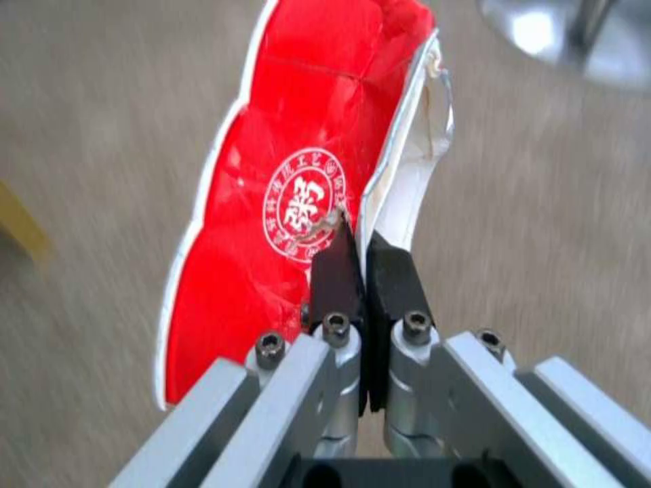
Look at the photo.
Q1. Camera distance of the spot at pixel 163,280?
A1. 442 mm

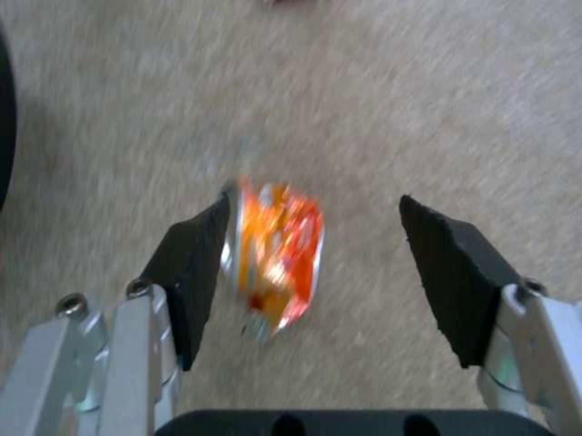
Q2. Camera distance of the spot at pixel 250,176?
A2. 281 mm

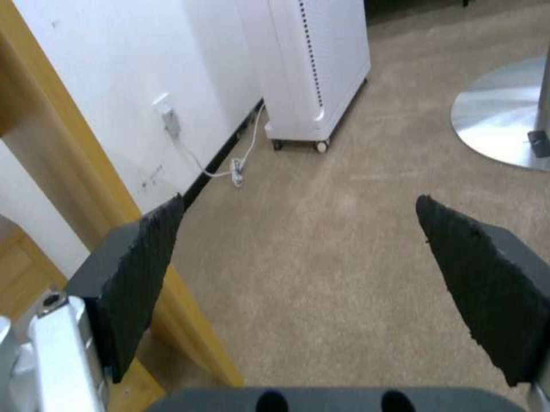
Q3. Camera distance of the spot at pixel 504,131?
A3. 938 mm

